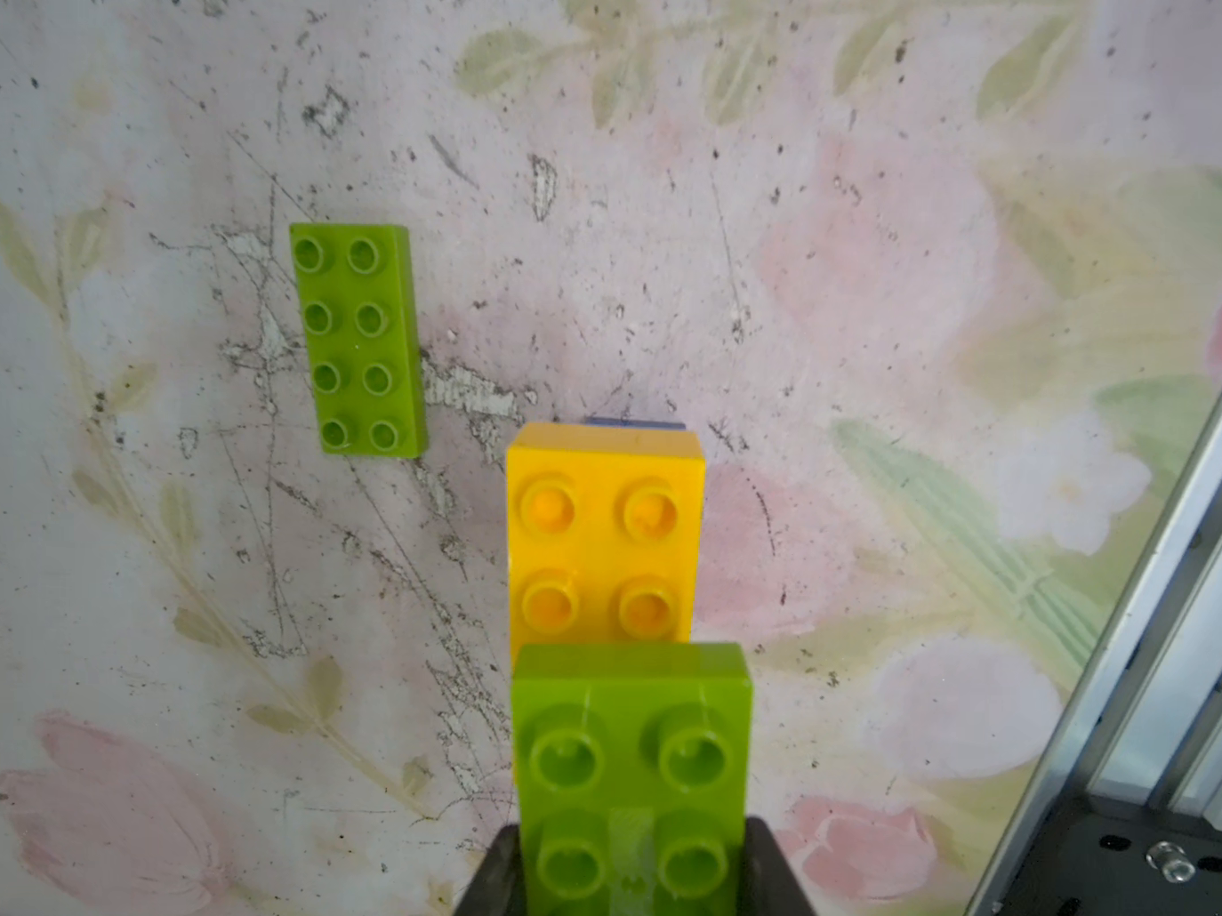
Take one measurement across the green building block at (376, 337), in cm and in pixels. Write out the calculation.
Actual size: about 3.4 cm
Endpoints: (305, 345), (416, 334)
Size in the image = sqrt((416 - 305)^2 + (345 - 334)^2) = 112 px
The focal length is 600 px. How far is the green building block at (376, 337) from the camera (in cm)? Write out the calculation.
Depth = focal length * actual size / size in the image = 600 * 3.4 / 112 = 18.2 cm
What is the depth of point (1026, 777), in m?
0.222
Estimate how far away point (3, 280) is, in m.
0.192
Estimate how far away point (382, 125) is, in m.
0.169
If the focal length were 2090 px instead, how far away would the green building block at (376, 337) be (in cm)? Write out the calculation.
Depth = focal length * actual size / size in the image = 2090 * 3.4 / 112 = 63.4 cm
